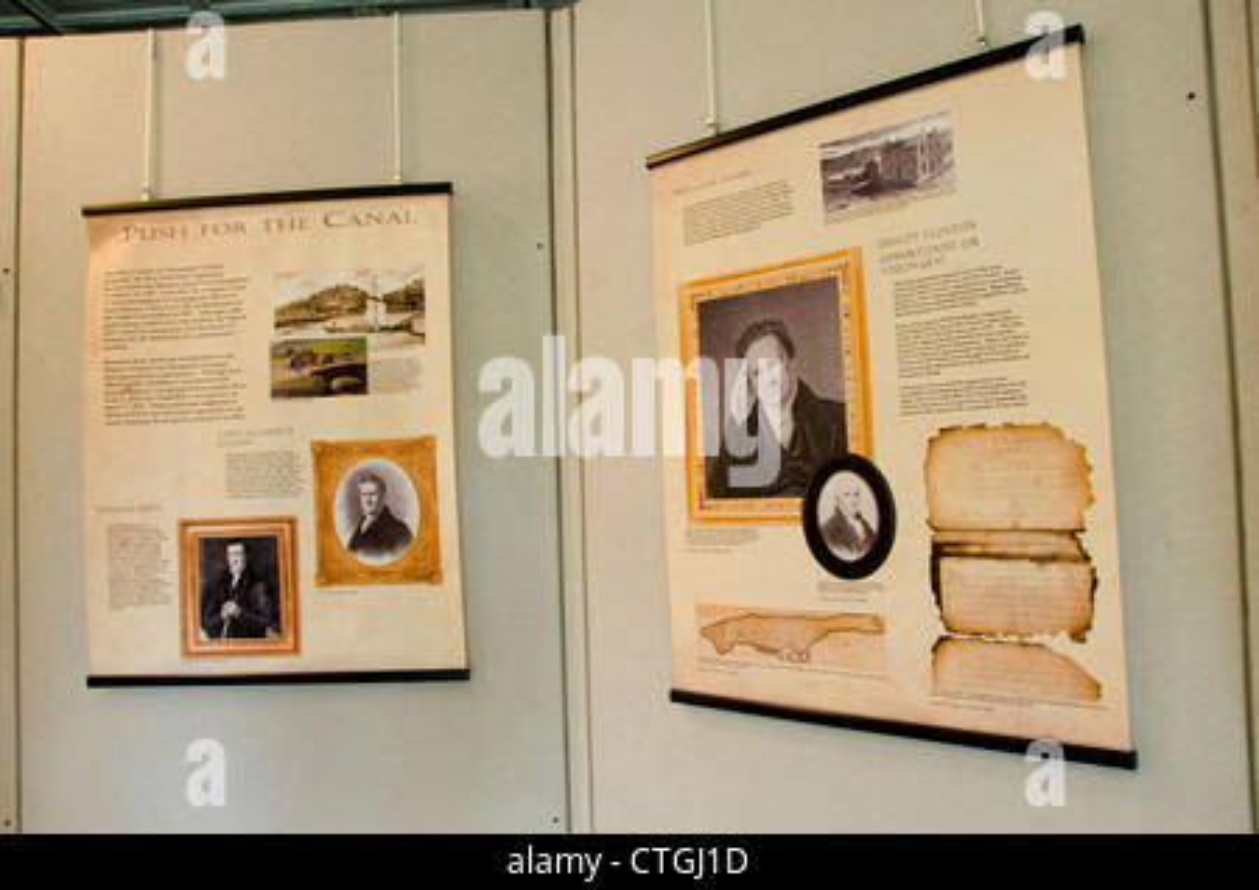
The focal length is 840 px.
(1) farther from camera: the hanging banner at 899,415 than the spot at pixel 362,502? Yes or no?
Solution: no
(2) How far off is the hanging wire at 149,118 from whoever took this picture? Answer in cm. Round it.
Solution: 153
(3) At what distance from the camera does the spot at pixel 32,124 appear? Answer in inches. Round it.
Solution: 61
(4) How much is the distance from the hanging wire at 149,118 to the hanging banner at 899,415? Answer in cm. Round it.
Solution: 142
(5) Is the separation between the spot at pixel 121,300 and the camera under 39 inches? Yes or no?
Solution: no
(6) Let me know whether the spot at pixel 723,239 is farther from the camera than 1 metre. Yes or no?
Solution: yes
